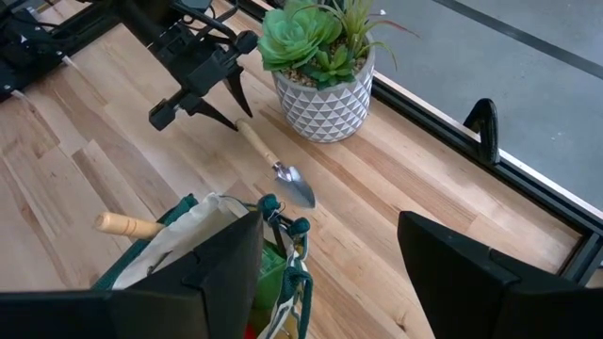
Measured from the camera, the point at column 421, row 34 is 1.620 metres away.
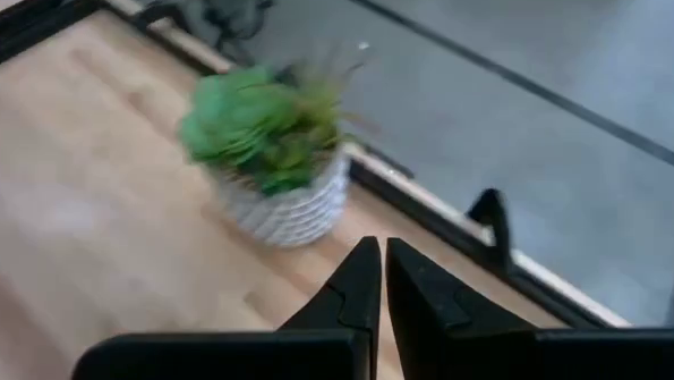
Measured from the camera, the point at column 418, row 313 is 0.071 metres away.
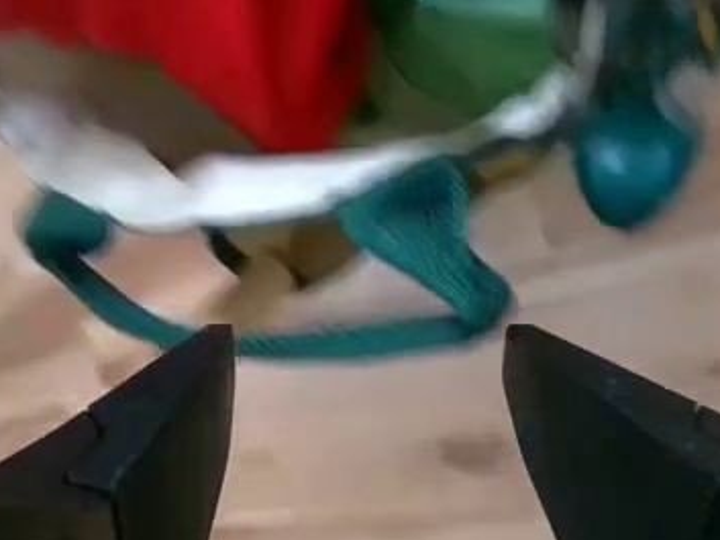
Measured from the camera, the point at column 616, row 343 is 0.250 metres away.
